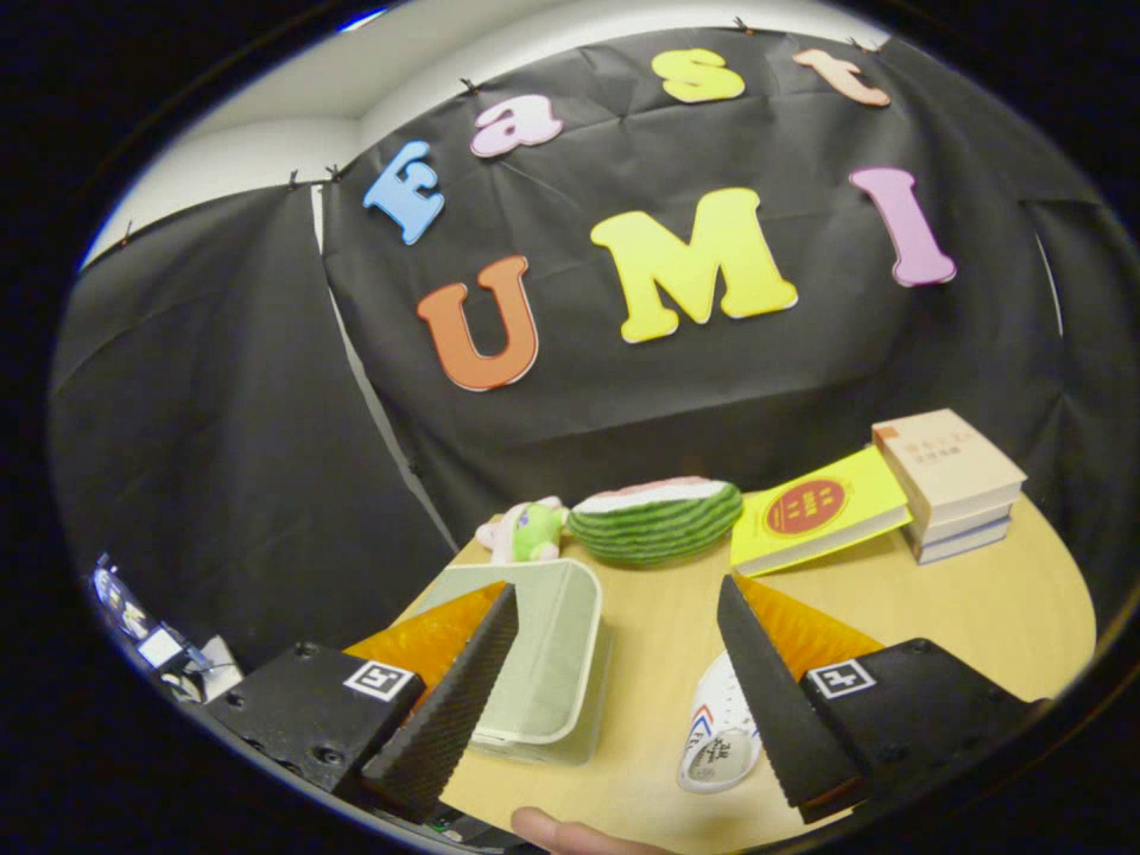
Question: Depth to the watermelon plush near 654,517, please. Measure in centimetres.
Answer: The depth is 57.7 centimetres.

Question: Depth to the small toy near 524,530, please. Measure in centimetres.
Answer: The depth is 66.7 centimetres.

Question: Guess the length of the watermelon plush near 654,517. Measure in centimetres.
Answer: That's around 28.6 centimetres.

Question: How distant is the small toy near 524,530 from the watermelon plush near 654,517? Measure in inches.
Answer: Straight line: 9.7 inches.

